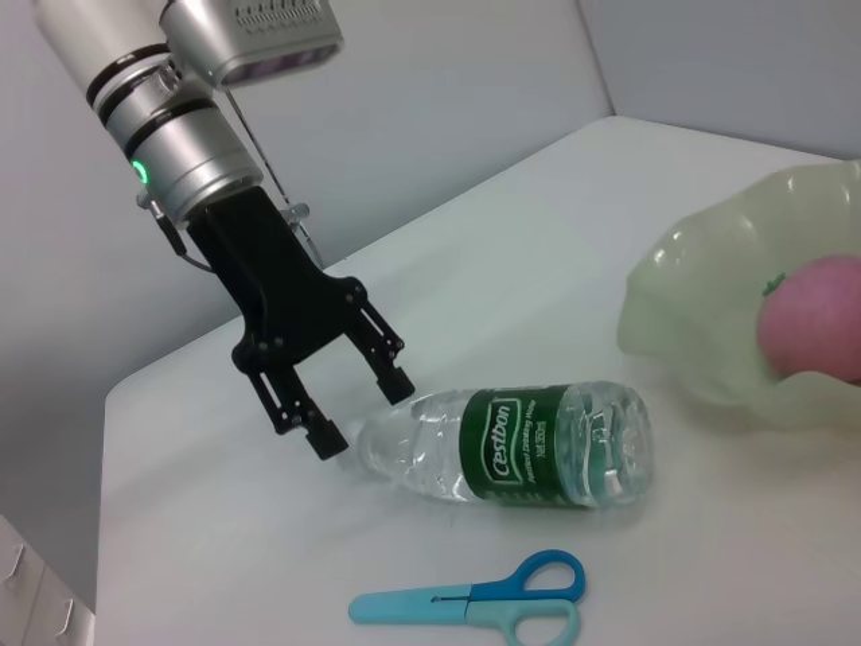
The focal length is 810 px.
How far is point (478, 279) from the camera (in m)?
0.68
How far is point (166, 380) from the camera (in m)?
0.76
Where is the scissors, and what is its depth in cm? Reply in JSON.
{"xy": [498, 604], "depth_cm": 37.4}
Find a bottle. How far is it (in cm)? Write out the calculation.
Location: (560, 444)
Endpoints: (497, 389), (497, 501)
Span in pixels = 501 - 389 = 112 px
Actual span ≈ 5.6 cm
Distance from the camera = focal length × actual span / span in pixels = 810 × 5.6 / 112 = 40.5 cm
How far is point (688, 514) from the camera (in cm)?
38.4
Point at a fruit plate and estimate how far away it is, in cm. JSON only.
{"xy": [694, 292], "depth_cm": 48.1}
